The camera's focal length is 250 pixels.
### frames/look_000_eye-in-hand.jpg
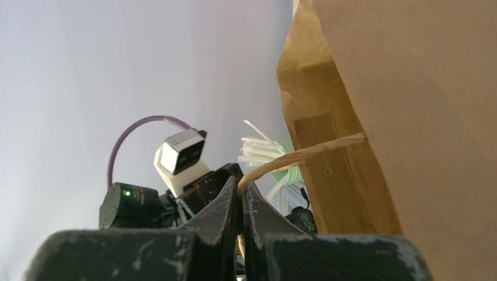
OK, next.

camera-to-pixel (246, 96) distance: 80 cm.
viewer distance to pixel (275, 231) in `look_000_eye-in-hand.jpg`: 7 cm.
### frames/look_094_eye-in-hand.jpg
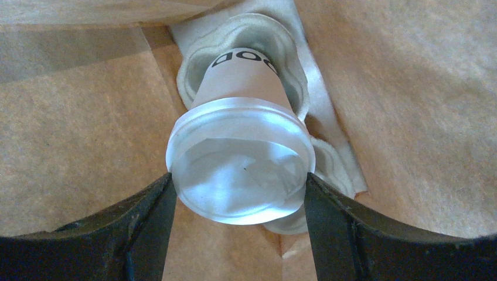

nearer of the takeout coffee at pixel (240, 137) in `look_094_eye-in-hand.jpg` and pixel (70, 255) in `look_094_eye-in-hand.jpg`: Pixel (70, 255) in `look_094_eye-in-hand.jpg`.
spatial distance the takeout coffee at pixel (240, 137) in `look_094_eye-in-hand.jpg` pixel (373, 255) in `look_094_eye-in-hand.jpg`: 7 cm.
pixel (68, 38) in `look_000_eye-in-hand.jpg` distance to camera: 60 cm.
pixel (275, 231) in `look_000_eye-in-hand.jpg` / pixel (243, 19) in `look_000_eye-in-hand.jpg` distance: 76 cm.
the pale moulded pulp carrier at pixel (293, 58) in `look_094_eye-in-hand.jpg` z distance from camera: 24 cm.
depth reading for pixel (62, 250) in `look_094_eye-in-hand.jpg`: 5 cm.
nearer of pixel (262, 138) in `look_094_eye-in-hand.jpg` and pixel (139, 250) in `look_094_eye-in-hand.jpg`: Pixel (139, 250) in `look_094_eye-in-hand.jpg`.
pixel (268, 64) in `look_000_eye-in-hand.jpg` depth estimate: 80 cm.
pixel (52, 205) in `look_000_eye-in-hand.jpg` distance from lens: 68 cm.
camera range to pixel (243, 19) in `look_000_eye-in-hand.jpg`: 73 cm.
